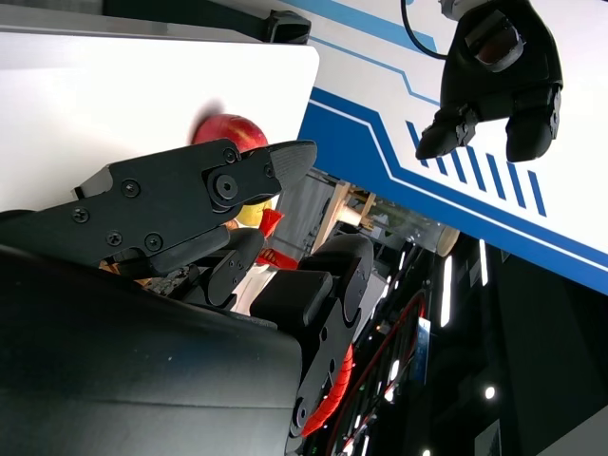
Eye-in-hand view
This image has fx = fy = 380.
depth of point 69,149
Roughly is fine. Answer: 23 centimeters or so.
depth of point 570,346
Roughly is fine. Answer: 241 centimeters or so.
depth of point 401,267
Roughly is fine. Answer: 439 centimeters or so.
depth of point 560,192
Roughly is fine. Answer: 92 centimeters or so.
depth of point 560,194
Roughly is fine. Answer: 92 centimeters or so.
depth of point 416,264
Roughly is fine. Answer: 438 centimeters or so.
